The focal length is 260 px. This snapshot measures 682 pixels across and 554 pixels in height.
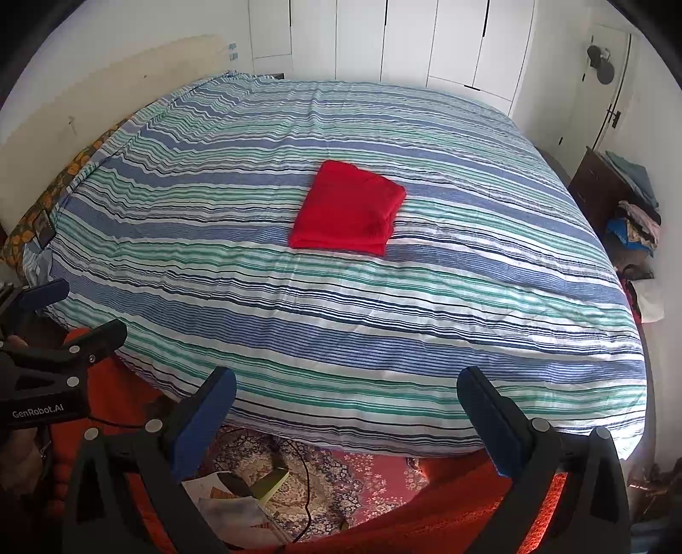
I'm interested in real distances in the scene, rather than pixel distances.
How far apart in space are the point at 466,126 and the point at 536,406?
1085mm

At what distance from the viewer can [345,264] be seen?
1.432 ft

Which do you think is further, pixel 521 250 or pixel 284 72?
pixel 284 72

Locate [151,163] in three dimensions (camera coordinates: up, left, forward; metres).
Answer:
(0.432, 0.643, 0.623)

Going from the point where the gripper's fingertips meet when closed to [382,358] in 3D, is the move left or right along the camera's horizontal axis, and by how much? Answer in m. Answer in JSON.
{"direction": "right", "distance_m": 0.052}

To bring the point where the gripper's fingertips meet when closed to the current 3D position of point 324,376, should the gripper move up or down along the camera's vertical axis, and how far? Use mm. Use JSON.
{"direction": "down", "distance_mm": 72}

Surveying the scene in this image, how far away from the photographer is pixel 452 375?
33.0cm

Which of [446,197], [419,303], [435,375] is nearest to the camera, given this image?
[435,375]

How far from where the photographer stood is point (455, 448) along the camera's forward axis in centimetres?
27.3

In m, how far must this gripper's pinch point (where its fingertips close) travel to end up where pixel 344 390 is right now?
0.203

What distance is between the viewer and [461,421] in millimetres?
280

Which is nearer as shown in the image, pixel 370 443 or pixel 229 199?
pixel 370 443

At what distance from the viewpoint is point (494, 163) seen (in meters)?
0.674

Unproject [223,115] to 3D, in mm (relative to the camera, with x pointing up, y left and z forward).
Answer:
(783, 527, 877)

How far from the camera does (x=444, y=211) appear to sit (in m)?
0.521

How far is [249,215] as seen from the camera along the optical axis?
523mm

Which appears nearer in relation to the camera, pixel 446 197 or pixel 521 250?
pixel 521 250

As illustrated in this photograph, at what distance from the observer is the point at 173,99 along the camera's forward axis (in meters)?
0.772

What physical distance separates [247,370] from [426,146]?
0.778 metres

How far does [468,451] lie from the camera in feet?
0.887

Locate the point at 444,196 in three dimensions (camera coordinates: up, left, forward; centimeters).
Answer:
(22.1, -23.5, 54.8)

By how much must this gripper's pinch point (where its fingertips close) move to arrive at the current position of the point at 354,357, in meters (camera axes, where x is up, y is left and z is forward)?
(-0.050, -0.014, 0.214)

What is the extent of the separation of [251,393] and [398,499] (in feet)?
2.000

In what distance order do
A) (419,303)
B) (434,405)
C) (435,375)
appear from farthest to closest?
(419,303), (435,375), (434,405)

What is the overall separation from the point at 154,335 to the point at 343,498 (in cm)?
65.3

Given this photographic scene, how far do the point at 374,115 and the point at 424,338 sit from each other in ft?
3.020

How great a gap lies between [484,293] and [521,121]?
96.59 inches
